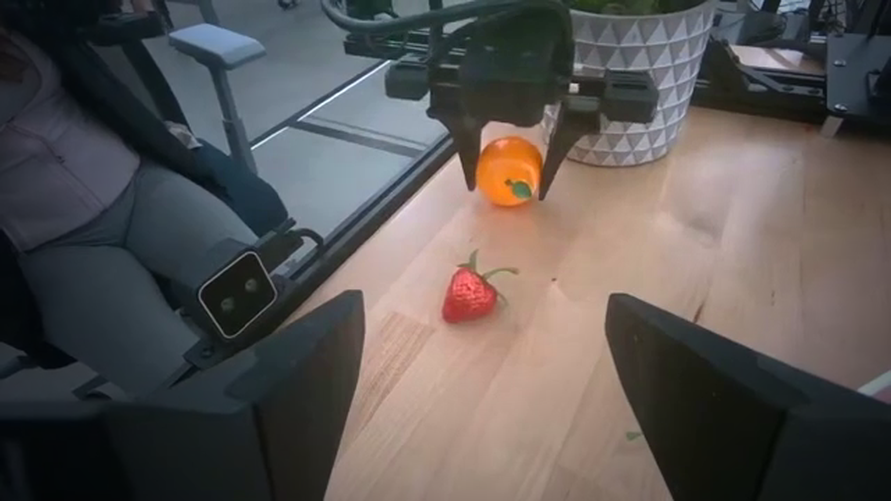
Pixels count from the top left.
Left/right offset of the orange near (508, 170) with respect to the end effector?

1.5 in right

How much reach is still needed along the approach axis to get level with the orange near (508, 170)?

9.7 in

